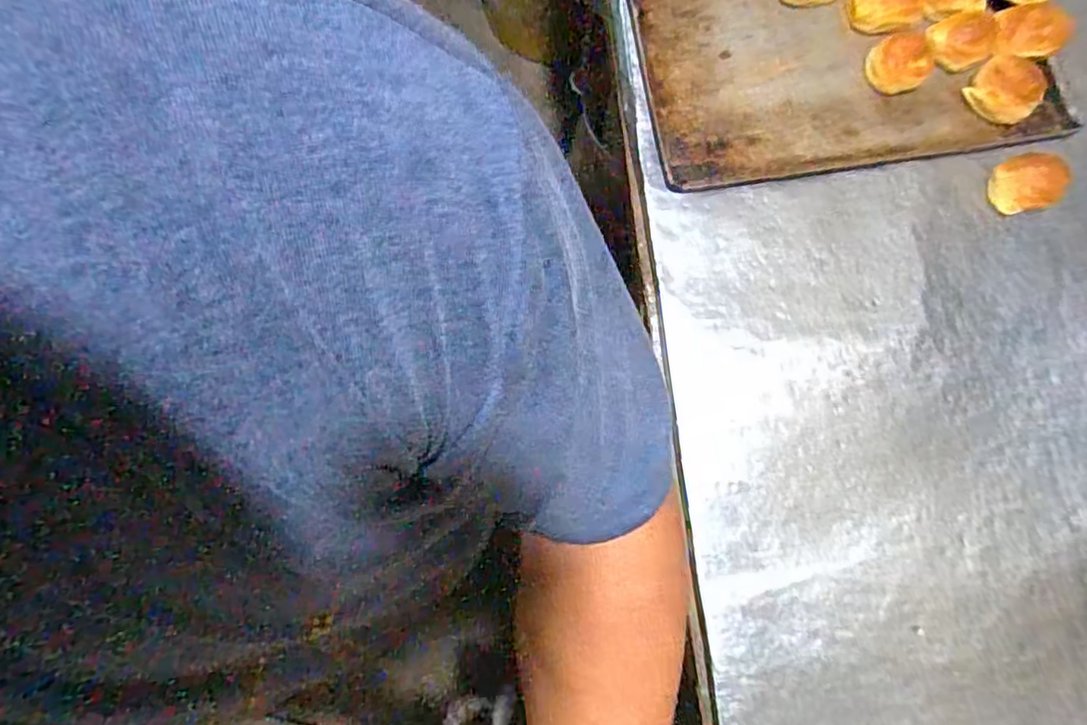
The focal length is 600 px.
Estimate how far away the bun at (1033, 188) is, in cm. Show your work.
Opposite edges: (986, 182), (1070, 182)
Physical span ≈ 8.6 cm
Apparent span = 1070 - 986 = 84 px
Depth = focal length * physical span / apparent span = 600 * 8.6 / 84 = 61.4 cm
